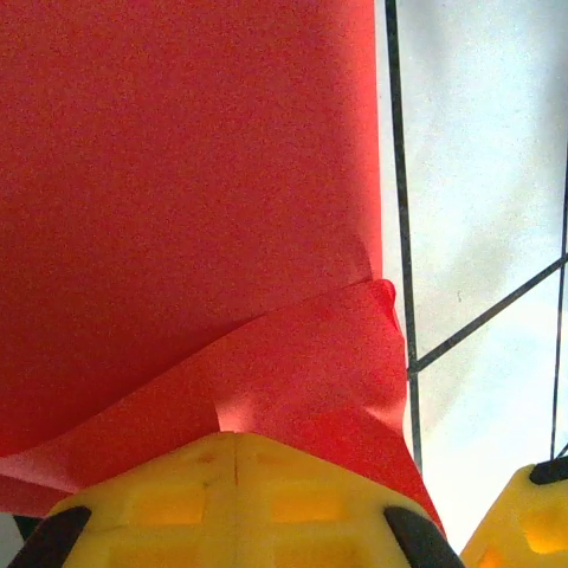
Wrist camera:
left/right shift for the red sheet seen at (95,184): left 0.021 m
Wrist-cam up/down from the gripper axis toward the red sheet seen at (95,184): up
